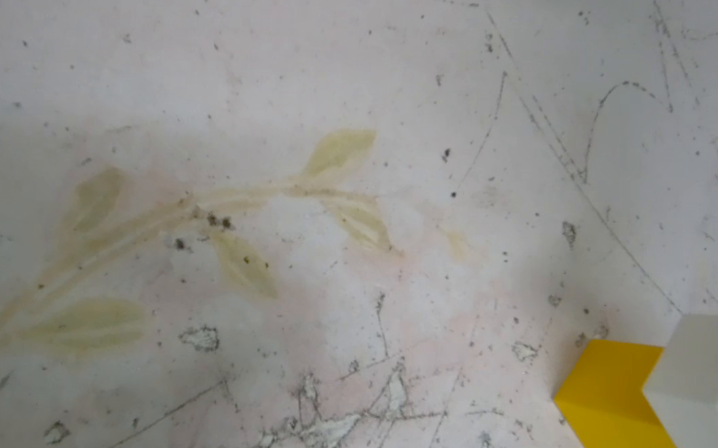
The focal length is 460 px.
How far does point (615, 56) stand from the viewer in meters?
0.228

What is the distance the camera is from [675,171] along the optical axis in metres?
0.243

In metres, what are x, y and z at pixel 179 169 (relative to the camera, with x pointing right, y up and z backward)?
(-0.051, 0.014, -0.122)

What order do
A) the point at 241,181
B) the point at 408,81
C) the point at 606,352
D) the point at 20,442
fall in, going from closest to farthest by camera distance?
the point at 20,442 < the point at 241,181 < the point at 408,81 < the point at 606,352

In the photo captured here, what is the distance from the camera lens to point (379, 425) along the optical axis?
0.146 metres

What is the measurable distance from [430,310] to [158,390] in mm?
92

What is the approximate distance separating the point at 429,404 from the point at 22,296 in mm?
127

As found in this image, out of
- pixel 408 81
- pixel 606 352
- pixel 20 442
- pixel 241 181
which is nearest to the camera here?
pixel 20 442

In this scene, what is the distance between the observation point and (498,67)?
19.0 cm

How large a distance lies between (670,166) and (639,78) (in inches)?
1.62

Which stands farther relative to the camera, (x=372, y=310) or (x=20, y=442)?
(x=372, y=310)

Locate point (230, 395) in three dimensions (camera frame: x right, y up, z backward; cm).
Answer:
(-3.7, -4.5, -12.3)

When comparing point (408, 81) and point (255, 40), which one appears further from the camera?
point (408, 81)

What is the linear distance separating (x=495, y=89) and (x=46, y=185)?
15.8 centimetres

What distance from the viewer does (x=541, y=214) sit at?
0.637 ft

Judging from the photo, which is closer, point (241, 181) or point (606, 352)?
point (241, 181)

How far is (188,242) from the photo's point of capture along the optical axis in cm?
12.1

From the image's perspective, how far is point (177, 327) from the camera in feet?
0.385

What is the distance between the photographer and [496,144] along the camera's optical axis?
18.6 cm

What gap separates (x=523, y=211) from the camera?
0.622ft

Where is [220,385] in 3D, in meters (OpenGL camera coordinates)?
(-0.039, -0.043, -0.122)

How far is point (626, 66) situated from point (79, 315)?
0.795 ft

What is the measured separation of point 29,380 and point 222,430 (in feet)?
0.167
